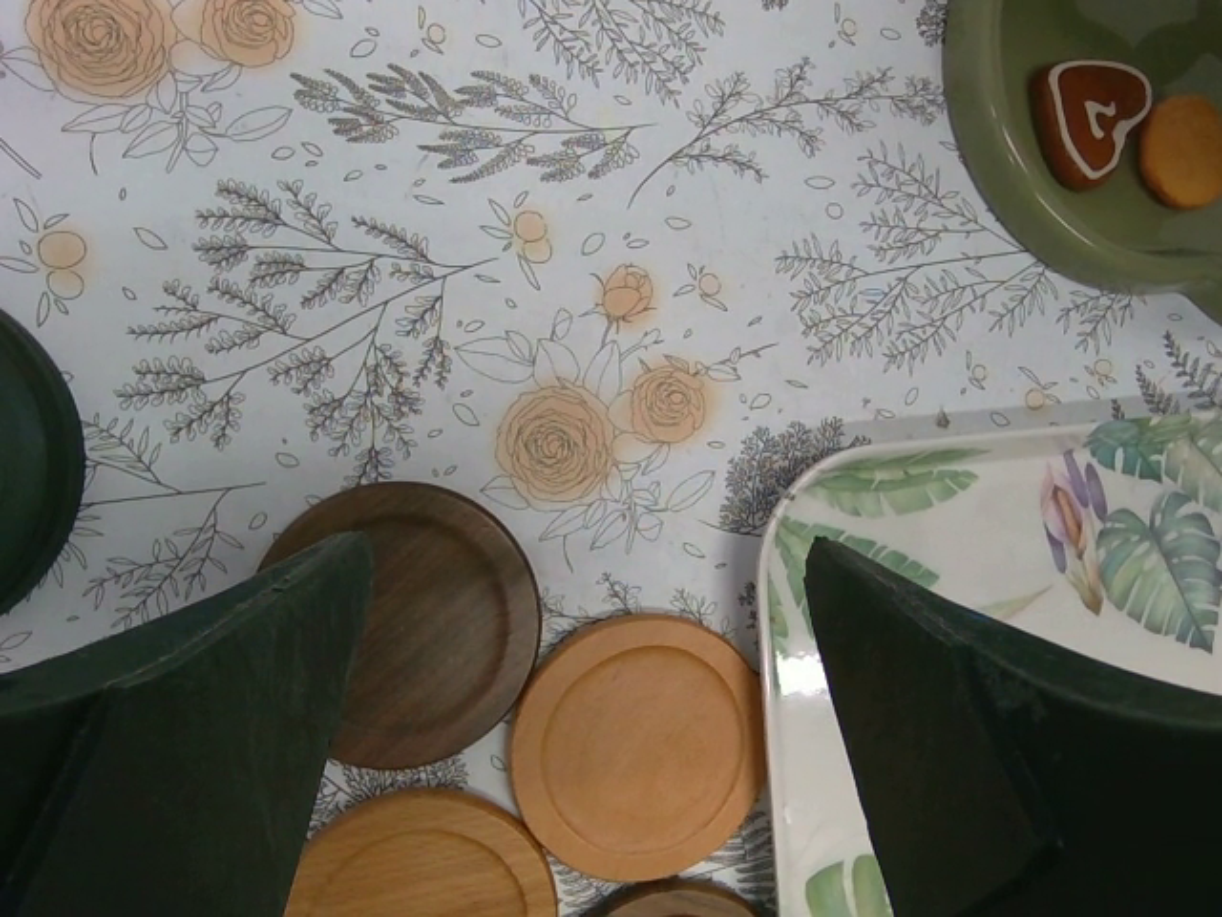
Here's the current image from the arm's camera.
> Before I do anything, I need to know how wide the coasters near [638, 747] is.
8.6 centimetres
